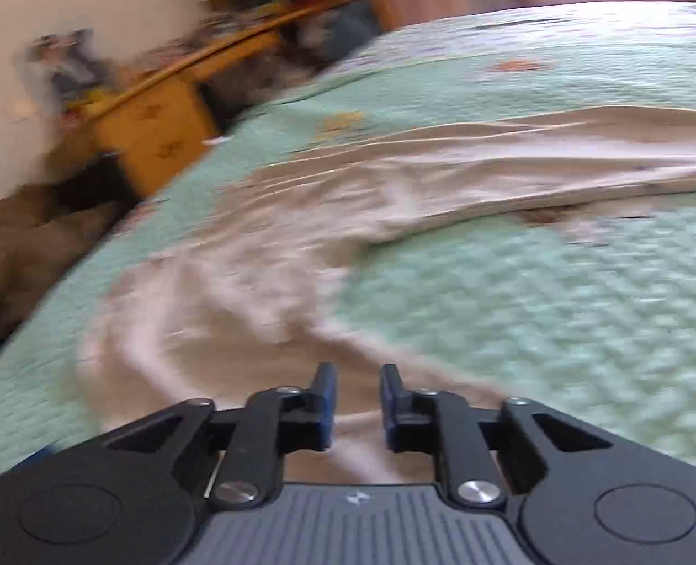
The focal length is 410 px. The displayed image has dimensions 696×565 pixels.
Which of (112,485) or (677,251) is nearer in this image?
(112,485)

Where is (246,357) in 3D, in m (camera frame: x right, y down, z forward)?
(-0.061, 0.046, 0.241)

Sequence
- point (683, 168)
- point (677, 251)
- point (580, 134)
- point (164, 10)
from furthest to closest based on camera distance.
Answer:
point (164, 10)
point (580, 134)
point (683, 168)
point (677, 251)

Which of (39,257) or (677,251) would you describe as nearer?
(677,251)

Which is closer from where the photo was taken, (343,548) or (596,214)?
(343,548)

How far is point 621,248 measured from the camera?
0.206 m

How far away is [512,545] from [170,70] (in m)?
1.545

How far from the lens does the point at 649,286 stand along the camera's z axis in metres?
0.178

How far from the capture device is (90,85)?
1382 mm

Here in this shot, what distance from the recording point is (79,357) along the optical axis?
0.330 m

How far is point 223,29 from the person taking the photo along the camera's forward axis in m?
1.725

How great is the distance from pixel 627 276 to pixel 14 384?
0.555m

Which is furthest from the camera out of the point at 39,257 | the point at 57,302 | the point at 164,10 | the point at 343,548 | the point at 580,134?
the point at 164,10

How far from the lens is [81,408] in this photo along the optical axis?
27.0cm

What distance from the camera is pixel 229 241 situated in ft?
1.252

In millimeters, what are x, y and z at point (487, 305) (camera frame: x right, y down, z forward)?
(76, 13, 215)

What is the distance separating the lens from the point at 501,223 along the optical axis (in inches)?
10.43

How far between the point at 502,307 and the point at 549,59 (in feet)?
1.764

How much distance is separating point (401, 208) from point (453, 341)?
0.473ft

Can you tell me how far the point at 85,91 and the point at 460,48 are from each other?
1.503 meters

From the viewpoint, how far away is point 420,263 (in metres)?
0.263

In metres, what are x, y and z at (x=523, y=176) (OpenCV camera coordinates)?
(0.137, -0.083, 0.293)

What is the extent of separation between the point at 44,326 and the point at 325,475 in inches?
17.38
